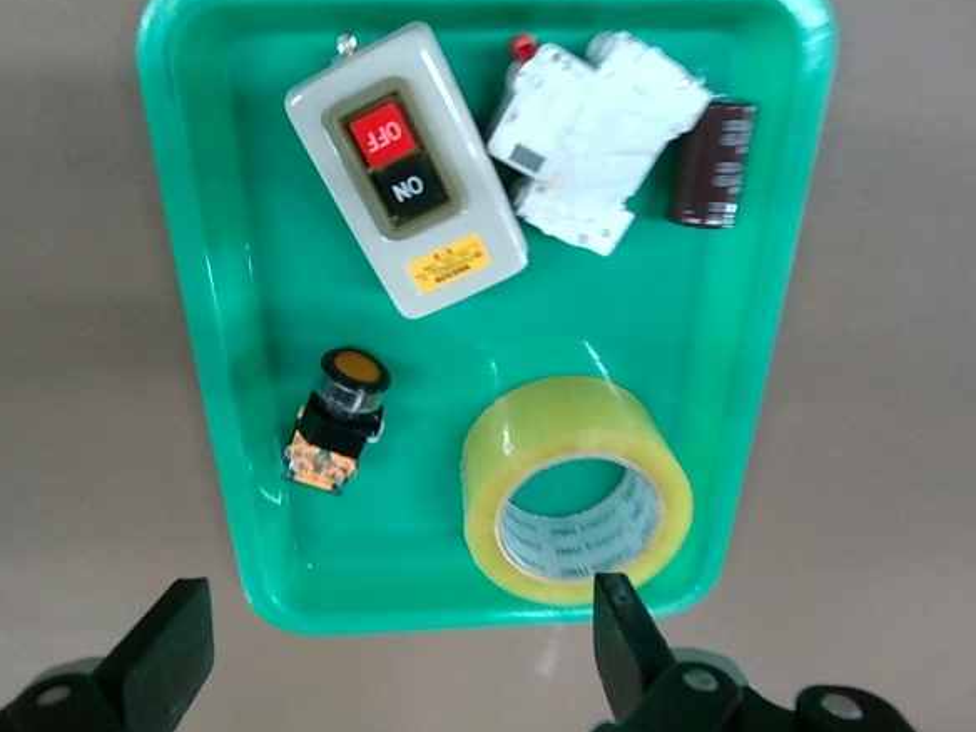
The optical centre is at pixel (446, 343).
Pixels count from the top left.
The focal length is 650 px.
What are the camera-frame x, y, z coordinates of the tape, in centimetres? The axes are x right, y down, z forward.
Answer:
4.9, 3.8, 30.2
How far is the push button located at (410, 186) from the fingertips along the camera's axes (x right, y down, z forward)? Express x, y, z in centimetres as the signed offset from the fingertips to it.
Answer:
-0.3, -11.9, 7.0
